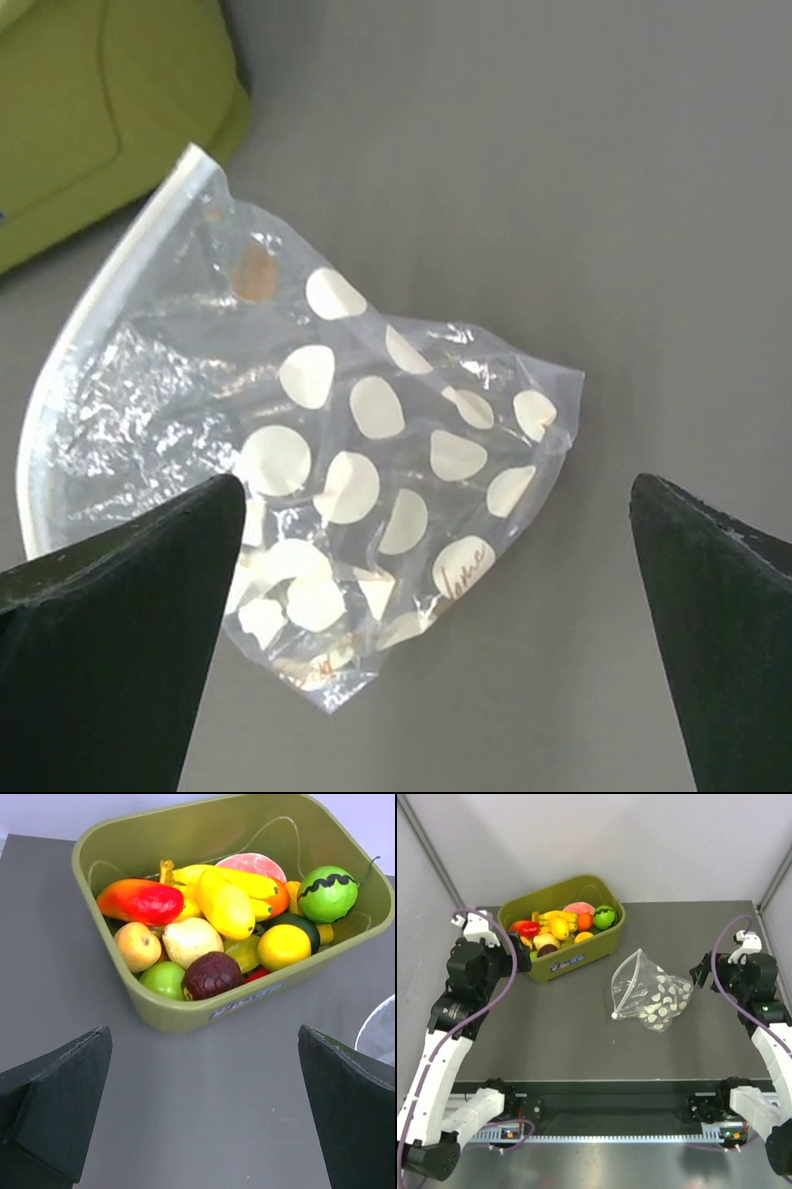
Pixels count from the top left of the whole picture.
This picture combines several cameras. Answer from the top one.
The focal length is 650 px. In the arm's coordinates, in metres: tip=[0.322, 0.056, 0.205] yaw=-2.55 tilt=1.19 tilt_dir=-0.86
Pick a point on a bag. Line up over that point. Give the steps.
Bag: pixel (376, 510)
Spot straight below the gripper: (549, 546)
Gap right in the picture ≈ -0.062 m
Gap up in the picture ≈ 0.010 m
Picture right, in the arm's axes = (cos(yaw), sin(yaw)) = (cos(-2.55), sin(-2.55)) = (-0.830, -0.558)
Picture up, in the arm's axes = (-sin(yaw), cos(yaw)) = (0.558, -0.830)
Move = gap right × picture right + gap up × picture up = -0.062 × (-0.830, -0.558) + 0.010 × (0.558, -0.830) = (0.057, 0.026) m
Goal = tip + move = (0.322, 0.056) + (0.057, 0.026) = (0.379, 0.082) m
Distance to move = √(0.057² + 0.026²) = 0.063 m
Lined up before moving (within 0.02 m)? 0.063 ≥ 0.02, so no
